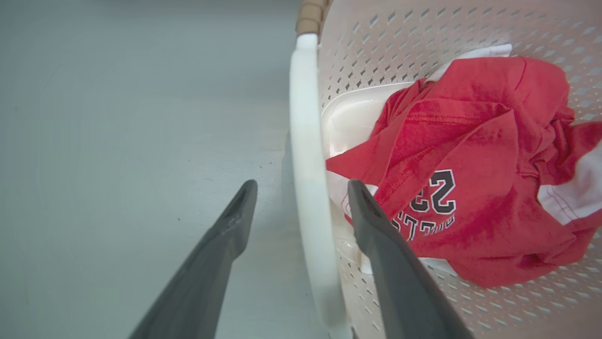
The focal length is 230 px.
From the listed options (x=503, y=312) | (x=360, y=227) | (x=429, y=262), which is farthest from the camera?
(x=429, y=262)

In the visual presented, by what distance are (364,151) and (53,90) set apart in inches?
11.50

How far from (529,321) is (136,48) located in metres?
0.377

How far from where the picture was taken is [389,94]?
0.689 ft

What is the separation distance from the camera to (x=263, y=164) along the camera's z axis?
217 mm

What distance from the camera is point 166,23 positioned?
0.706ft

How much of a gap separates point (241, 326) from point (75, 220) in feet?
0.603

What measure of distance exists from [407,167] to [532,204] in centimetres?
11.5

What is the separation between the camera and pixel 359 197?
0.299ft

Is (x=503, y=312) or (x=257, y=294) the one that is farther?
(x=257, y=294)

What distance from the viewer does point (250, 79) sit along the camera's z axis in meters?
0.220

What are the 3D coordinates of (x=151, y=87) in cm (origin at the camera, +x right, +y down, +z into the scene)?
(-14.2, -7.2, 21.3)

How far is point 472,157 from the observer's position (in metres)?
0.147

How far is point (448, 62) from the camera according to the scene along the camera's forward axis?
18.8 centimetres

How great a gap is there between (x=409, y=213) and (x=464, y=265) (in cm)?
6.3

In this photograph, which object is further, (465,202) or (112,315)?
(112,315)

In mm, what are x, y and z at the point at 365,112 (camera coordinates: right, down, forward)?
(59, -47, 210)

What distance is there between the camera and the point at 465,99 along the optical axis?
15.2cm

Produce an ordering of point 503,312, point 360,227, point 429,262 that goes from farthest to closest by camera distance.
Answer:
1. point 429,262
2. point 503,312
3. point 360,227

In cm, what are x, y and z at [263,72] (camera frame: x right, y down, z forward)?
(-3.7, -8.8, 22.1)

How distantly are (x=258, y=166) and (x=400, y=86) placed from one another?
15.1 centimetres

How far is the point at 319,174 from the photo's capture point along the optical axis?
7.5 centimetres

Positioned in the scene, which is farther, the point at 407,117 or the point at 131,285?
the point at 131,285
